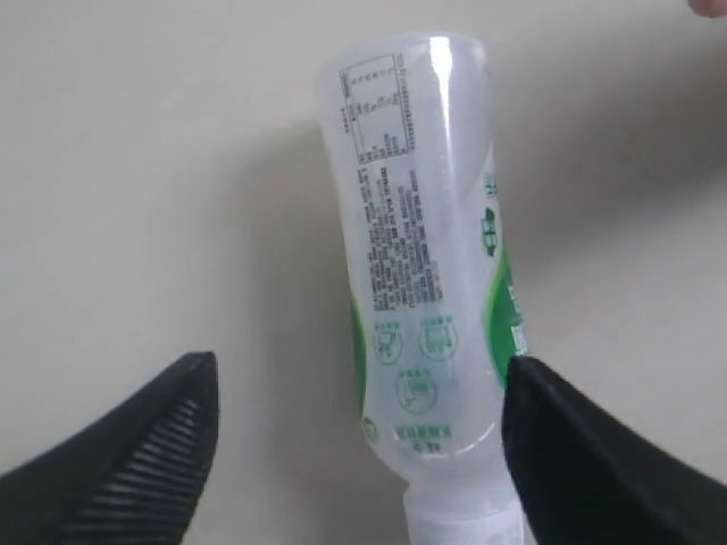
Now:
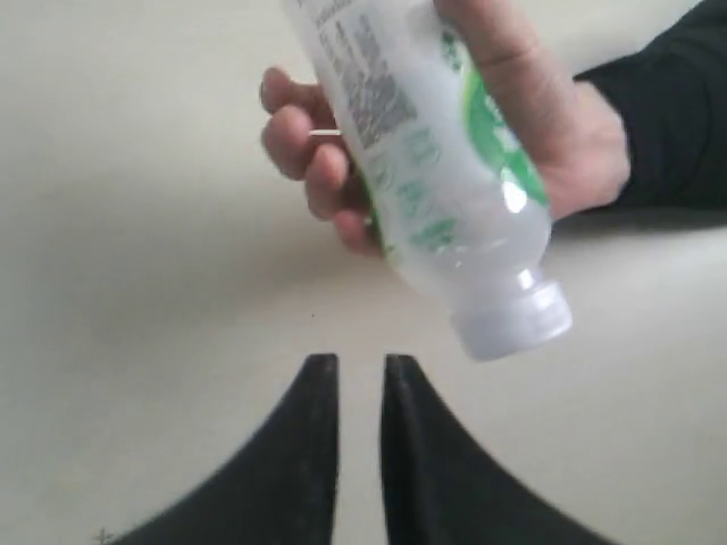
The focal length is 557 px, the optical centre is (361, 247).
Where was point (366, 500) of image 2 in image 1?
out of view
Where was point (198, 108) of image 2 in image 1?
[543, 42]
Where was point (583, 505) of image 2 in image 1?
out of view
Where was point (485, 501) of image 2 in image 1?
on the gripper
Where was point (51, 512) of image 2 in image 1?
out of view
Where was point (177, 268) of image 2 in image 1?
[595, 266]
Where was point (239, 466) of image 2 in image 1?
on the gripper
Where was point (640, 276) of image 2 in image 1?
out of view
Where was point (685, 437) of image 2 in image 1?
out of view
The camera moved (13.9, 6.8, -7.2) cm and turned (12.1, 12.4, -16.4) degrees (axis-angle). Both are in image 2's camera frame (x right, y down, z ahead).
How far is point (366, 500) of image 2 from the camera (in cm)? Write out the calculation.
Match in image 1: out of view, so can't triangulate
Depth ≈ 30.1 cm
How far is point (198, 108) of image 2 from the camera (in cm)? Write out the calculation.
Match in image 1: (543, 42)
Lens distortion: small
Corrected for the turn = (543, 42) rotated by (-12.1, -12.4, 16.4) degrees = (442, 210)
Shift in x = 442 - 198 = 244 px
Pixels from centre = 442 - 361 = 81 px
Depth = (focal length * move right - pixels from centre * move ahead) / shift = (557 * 13.9 - 81 * (-7.2)) / 244 = (7742.3 - (-583.2)) / 244 = 8325.5 / 244 = 34.1 cm
